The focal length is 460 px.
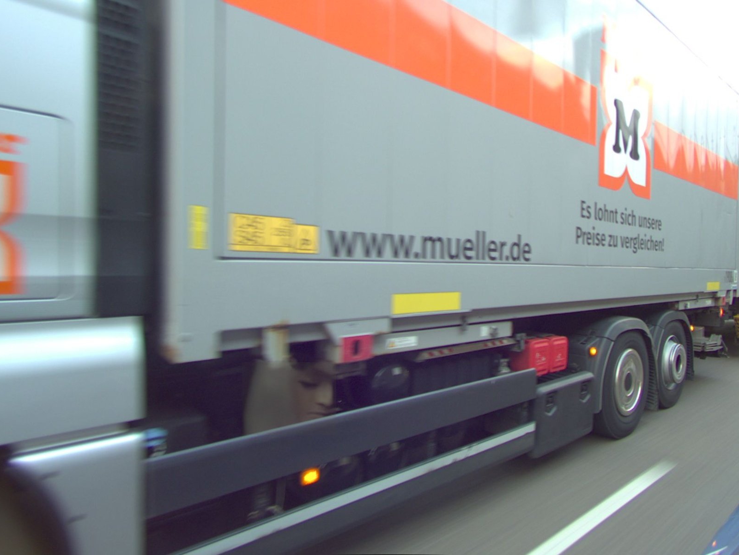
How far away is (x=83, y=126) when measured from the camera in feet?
5.04

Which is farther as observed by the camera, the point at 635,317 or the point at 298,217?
the point at 635,317

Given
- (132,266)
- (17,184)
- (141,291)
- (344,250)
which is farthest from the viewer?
(344,250)

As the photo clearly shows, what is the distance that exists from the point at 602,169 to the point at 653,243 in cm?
116

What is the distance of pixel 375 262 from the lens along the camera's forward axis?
2.19 meters

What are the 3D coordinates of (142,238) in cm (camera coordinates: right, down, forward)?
(-81, -14, 169)

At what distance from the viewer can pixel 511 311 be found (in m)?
2.98

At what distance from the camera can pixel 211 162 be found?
165 cm

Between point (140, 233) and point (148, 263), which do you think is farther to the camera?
point (140, 233)

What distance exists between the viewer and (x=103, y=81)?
1564mm

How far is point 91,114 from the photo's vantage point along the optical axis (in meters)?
1.59

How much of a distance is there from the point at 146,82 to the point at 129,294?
0.73 m

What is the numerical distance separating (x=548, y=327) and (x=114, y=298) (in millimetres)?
3711

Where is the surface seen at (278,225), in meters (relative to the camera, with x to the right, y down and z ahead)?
(-0.35, -0.19, 1.80)

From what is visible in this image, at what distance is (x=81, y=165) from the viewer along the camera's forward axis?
1.55 metres

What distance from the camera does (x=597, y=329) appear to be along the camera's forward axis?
388 centimetres

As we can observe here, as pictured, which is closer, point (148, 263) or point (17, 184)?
point (17, 184)

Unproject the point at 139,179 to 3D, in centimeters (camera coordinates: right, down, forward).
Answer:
(-79, -33, 162)

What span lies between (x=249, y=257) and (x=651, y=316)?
182 inches

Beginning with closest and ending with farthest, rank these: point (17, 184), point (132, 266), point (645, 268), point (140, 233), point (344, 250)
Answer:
point (17, 184) → point (132, 266) → point (140, 233) → point (344, 250) → point (645, 268)

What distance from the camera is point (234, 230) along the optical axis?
6.00ft

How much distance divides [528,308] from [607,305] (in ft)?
3.81

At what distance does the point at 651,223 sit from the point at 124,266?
170 inches
